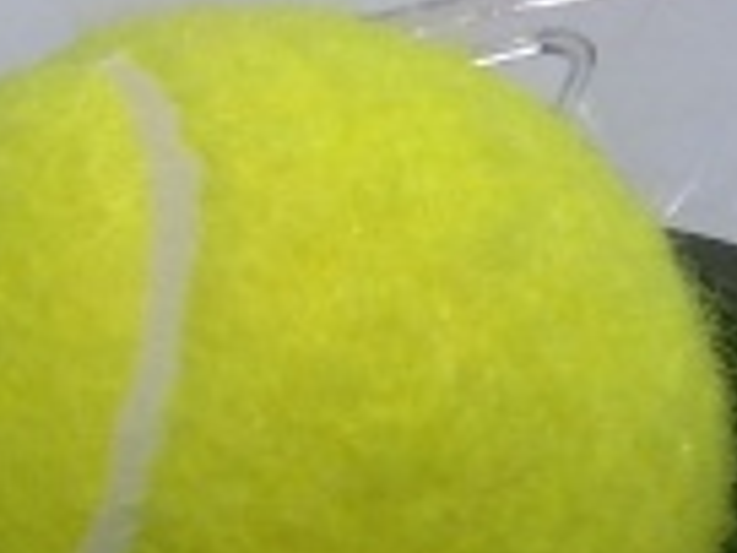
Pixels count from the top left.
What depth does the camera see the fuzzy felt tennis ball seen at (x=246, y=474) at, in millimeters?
67 millimetres
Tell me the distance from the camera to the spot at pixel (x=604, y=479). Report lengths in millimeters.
75 millimetres
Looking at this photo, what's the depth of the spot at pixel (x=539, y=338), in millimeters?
75 millimetres
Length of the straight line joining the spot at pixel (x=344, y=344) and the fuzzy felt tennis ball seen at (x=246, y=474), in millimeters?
9 millimetres
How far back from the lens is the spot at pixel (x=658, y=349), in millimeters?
82 millimetres
